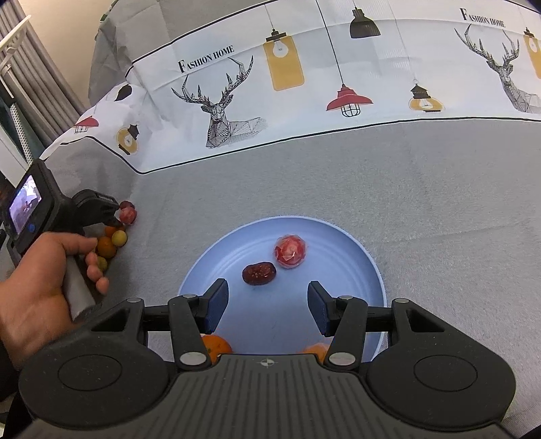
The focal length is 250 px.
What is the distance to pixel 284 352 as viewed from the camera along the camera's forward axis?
201mm

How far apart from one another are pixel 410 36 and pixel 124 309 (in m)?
0.543

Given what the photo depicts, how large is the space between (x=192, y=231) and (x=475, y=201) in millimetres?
360

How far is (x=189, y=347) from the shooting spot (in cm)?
6.2

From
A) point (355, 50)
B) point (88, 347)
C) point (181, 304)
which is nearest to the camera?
point (88, 347)

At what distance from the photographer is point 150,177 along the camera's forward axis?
1.517 feet

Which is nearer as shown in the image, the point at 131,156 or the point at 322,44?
the point at 322,44

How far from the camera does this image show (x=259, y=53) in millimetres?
409

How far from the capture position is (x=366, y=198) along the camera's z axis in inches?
10.76

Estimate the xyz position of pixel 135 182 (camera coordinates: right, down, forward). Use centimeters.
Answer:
(-27.2, -8.8, 46.2)

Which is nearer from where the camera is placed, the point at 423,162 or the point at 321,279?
the point at 321,279

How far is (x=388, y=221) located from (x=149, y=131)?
0.525m

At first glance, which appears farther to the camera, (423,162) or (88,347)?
(423,162)

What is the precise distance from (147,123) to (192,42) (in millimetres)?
212

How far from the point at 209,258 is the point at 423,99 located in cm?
41.9

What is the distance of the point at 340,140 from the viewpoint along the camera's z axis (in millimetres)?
347

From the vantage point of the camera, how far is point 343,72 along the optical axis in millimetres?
381

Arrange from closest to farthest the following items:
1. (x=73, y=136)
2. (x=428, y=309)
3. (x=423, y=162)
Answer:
(x=428, y=309)
(x=423, y=162)
(x=73, y=136)

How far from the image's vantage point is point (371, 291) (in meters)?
0.199

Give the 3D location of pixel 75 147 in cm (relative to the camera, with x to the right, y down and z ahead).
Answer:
(-36.0, -14.6, 35.6)

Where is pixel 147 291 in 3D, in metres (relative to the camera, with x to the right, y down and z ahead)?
(-0.157, 0.084, 0.294)

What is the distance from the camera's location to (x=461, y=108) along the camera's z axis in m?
0.301

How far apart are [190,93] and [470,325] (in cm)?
60.3
